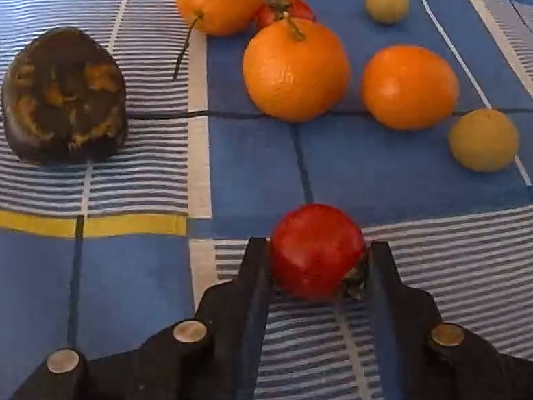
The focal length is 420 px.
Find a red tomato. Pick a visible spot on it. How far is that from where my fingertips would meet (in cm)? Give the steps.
Where the fingertips would meet: at (314, 252), depth: about 13.1 cm
Red tomato: at (317, 245), depth: about 11.0 cm
Forward = object depth - fingertip depth = 11.0 - 13.1 = -2.1 cm
Right of the fingertips: about 0.1 cm
Down from the fingertips: about -0.7 cm
Distance = sqrt(forward^2 + right^2 + down^2) = sqrt((-2.1)^2 + 0.1^2 + (-0.7)^2) = 2.2 cm
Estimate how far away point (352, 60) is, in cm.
19.4
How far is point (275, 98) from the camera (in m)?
0.146
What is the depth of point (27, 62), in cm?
11.5
